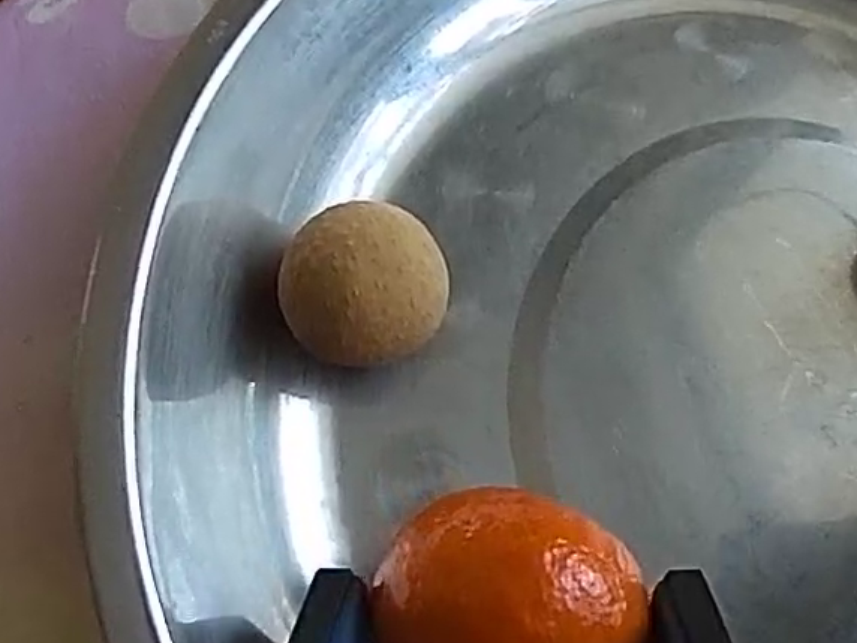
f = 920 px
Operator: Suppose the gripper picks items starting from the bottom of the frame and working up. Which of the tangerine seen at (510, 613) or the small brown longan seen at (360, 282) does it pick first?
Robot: The tangerine
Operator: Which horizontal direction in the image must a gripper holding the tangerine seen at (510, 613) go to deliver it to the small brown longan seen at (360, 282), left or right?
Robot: Left
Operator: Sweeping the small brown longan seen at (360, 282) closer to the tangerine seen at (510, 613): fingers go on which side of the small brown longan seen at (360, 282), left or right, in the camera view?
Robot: Left
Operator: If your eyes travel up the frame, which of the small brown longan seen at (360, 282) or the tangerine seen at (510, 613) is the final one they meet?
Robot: The small brown longan
